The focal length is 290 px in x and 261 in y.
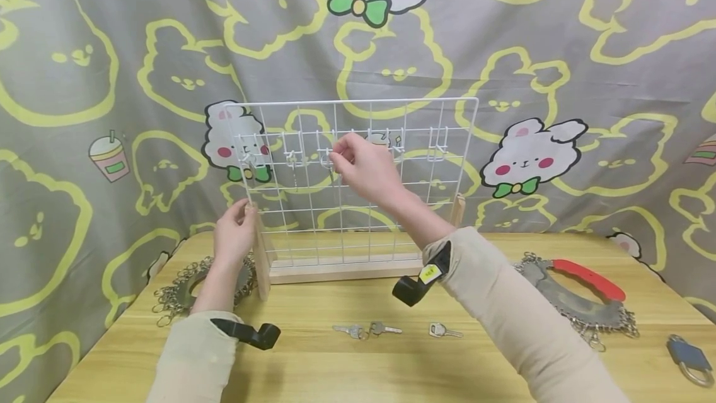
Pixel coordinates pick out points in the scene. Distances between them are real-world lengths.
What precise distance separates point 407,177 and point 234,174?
37.7cm

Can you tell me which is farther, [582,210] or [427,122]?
[582,210]

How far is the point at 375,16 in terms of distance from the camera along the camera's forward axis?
18.79 inches

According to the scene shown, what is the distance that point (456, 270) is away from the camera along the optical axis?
0.913 feet

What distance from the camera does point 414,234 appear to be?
12.51 inches

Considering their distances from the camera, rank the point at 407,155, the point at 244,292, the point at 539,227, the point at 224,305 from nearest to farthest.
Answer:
the point at 224,305 → the point at 244,292 → the point at 407,155 → the point at 539,227

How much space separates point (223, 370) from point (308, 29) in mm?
541

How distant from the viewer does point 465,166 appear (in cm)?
59.6

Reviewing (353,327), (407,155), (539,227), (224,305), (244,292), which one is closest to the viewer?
(224,305)

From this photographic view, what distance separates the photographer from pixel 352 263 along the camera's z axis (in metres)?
0.58

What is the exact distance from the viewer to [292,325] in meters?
0.49

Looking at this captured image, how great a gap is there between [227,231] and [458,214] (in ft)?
1.22

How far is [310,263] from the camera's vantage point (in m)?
0.59

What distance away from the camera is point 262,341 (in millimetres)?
358

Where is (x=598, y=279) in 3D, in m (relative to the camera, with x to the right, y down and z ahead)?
(0.445, 0.161, 0.544)

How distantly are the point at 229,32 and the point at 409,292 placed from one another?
1.602ft

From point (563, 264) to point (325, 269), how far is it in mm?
472

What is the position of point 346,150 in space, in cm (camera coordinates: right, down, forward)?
(-1.4, -7.4, 37.9)

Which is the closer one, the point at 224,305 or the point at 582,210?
the point at 224,305

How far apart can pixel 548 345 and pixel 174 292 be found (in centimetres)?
57.7

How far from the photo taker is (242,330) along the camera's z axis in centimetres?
34.9

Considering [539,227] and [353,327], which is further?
[539,227]

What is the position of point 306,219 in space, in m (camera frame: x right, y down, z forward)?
(-0.126, 0.049, 0.719)
